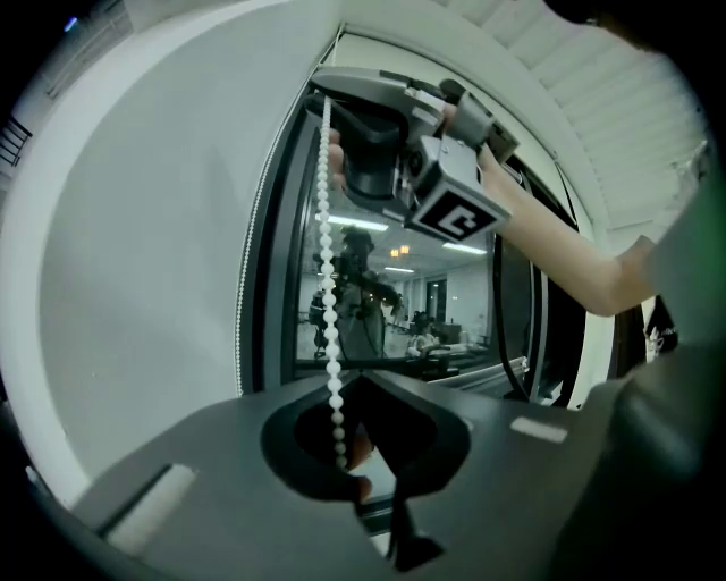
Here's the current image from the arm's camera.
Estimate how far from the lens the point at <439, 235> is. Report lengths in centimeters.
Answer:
The point at <439, 235> sits about 13.6 centimeters away.
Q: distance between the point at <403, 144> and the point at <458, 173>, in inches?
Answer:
~2.6 inches
